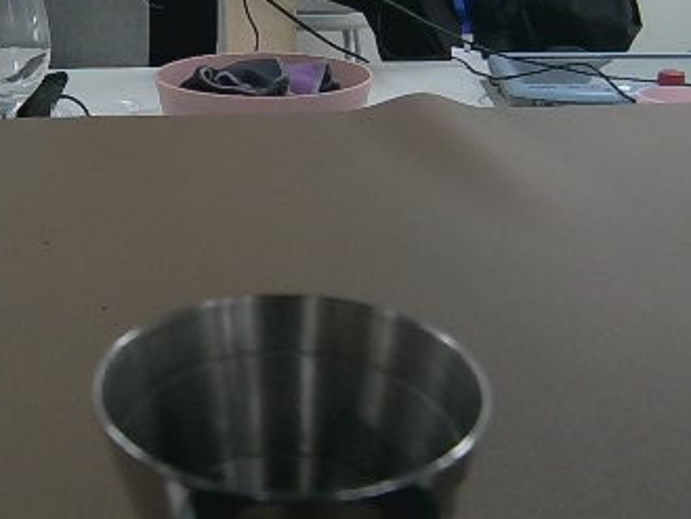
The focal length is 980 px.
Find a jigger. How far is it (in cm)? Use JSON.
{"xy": [292, 436], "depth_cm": 13.9}
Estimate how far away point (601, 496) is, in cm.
28.2
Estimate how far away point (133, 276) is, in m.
0.435
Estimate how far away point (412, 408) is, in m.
0.127
